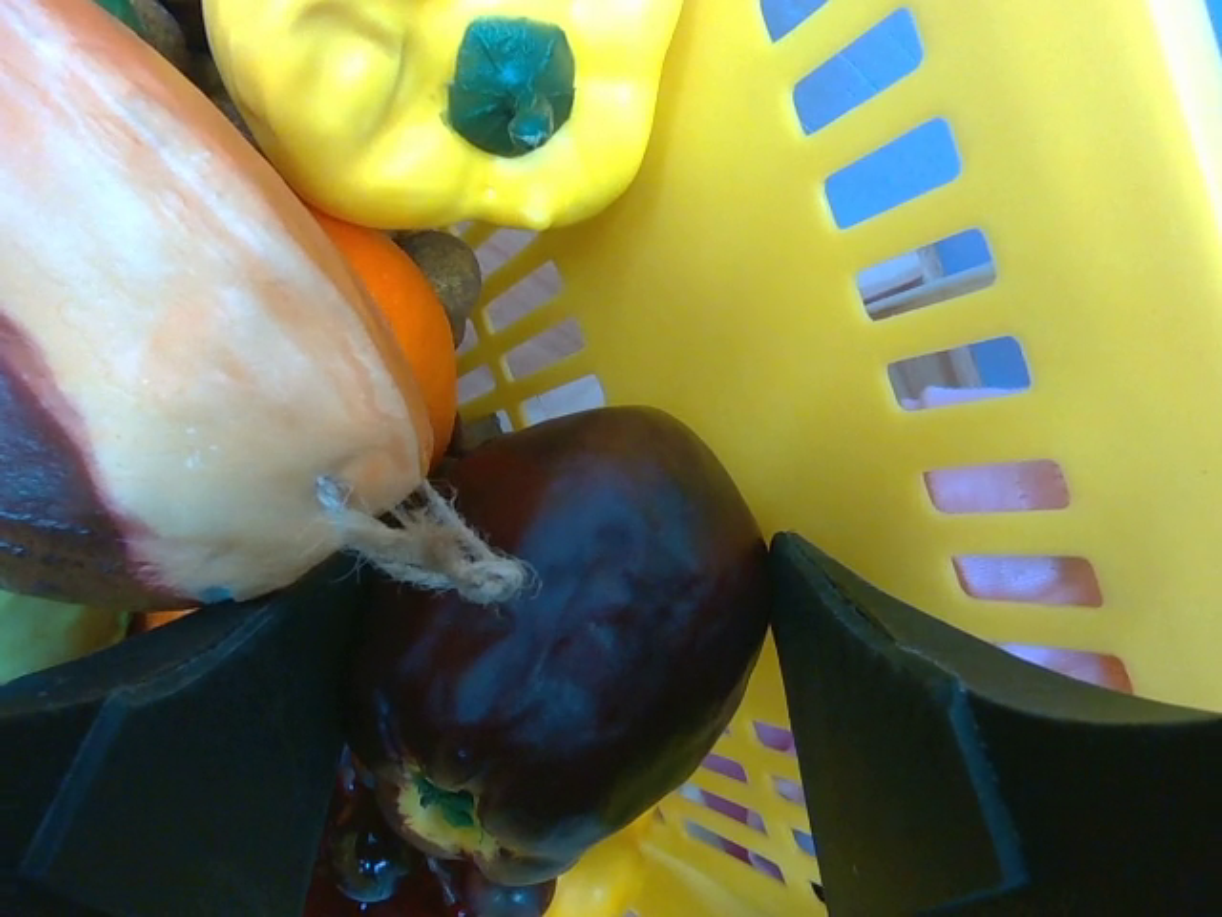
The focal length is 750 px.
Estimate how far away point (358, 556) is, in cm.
11.7
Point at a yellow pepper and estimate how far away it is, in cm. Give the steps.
Location: (438, 96)
Endpoints: (243, 114), (653, 114)
Size in the image = 653 - 243 = 410 px
Actual size ≈ 6.2 cm
Depth = focal length × actual size / size in the image = 750 × 6.2 / 410 = 11.3 cm
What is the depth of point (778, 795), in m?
0.11
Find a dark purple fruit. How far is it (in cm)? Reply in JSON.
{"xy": [573, 610], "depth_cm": 10.3}
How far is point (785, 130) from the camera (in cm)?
11.8
